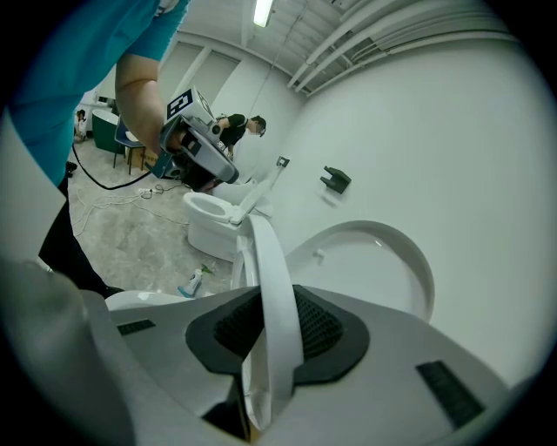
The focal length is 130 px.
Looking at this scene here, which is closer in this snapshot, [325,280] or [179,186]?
[325,280]

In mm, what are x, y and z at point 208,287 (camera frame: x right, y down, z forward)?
(-545, 504, 860)

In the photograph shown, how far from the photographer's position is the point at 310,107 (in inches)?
70.31

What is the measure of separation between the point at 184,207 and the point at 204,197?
0.238 metres

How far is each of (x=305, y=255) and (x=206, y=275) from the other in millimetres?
933

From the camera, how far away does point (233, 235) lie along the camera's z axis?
105.1cm

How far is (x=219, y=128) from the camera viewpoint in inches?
8.20

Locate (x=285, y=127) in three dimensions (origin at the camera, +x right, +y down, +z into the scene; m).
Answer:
(0.099, -1.875, 2.275)

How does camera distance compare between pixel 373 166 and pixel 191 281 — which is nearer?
pixel 373 166

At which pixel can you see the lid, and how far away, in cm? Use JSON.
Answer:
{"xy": [375, 266], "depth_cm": 23.5}

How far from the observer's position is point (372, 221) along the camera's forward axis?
0.259 metres

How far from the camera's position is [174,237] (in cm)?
103.4

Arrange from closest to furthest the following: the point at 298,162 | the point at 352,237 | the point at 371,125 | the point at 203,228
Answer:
the point at 352,237 < the point at 371,125 < the point at 203,228 < the point at 298,162

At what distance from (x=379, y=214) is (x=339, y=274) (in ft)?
1.156

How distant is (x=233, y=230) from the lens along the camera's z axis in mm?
1022

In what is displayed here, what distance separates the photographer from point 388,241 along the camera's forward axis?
0.231 meters

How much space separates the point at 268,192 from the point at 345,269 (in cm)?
174.8

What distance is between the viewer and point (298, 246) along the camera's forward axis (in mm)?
377

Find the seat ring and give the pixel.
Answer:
(275, 295)
